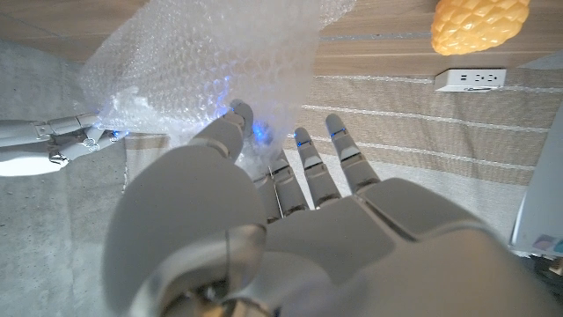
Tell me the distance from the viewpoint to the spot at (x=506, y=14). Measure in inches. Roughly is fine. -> The camera is 10 in from the spot at (x=506, y=14).
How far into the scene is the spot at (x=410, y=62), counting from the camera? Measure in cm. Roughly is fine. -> The depth is 56 cm.
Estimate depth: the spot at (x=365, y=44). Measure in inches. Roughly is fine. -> Maybe 19 in.
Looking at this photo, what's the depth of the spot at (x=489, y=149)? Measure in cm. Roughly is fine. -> Roughly 64 cm.
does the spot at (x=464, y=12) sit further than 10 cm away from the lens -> Yes
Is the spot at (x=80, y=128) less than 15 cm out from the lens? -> No
